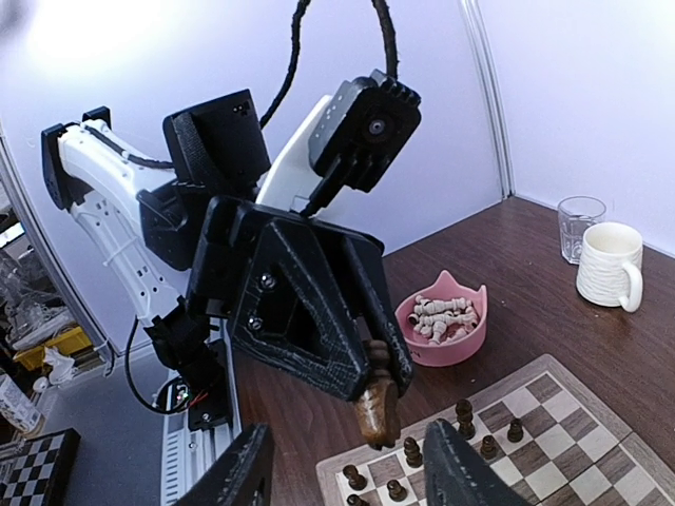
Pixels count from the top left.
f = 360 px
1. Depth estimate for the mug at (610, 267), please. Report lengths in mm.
376 mm
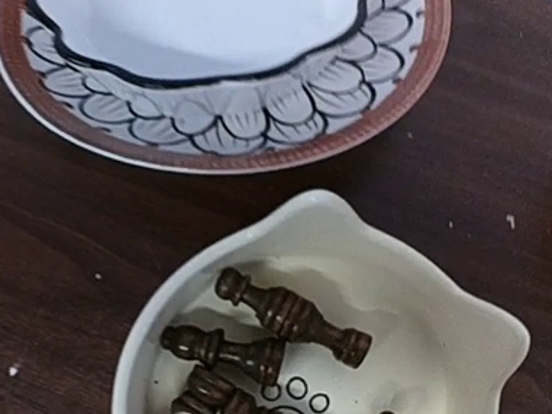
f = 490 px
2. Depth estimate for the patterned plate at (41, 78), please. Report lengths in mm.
181 mm
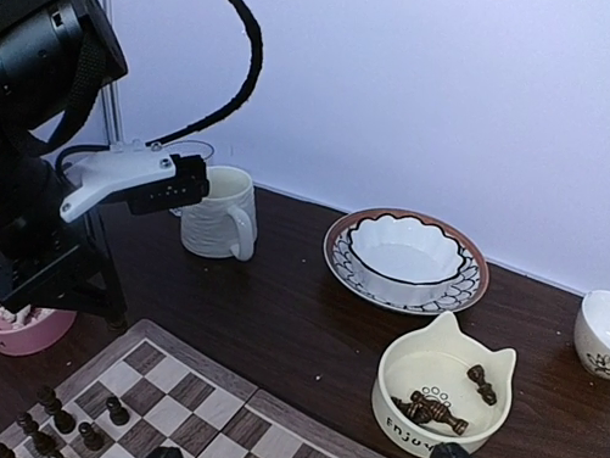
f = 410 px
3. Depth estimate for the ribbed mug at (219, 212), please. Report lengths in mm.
477 mm
